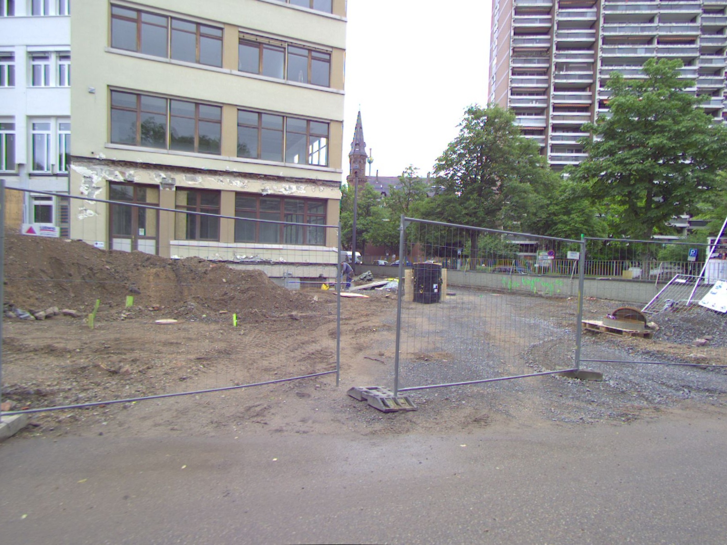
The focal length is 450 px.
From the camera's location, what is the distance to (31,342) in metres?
6.34

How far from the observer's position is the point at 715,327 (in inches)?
421

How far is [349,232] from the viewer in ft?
167

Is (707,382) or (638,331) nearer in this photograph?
(707,382)

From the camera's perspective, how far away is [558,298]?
59.9 ft

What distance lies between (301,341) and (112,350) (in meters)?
2.89

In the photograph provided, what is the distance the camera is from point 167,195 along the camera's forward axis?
21.5m

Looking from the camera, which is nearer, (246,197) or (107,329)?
(107,329)

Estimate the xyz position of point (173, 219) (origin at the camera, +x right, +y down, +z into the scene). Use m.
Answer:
(-9.49, -2.53, 21.91)

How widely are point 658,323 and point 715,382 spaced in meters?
4.33

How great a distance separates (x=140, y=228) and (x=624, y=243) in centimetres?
5743

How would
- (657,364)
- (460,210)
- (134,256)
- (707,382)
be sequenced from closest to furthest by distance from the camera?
1. (707,382)
2. (657,364)
3. (134,256)
4. (460,210)

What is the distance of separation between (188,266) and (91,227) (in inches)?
425

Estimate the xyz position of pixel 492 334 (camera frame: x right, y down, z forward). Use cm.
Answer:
(279, 129, 984)

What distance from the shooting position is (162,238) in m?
21.5

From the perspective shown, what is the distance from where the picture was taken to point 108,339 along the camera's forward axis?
7.00 metres

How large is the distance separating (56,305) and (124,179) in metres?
13.2

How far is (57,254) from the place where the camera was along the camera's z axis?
11.0 metres

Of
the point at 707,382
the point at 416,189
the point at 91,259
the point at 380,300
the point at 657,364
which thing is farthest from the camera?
the point at 416,189

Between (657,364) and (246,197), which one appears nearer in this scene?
(657,364)

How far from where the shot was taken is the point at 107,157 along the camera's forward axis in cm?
2028

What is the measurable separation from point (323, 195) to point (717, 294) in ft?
57.9

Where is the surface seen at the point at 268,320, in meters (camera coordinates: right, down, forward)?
(-2.17, 1.05, 10.09)
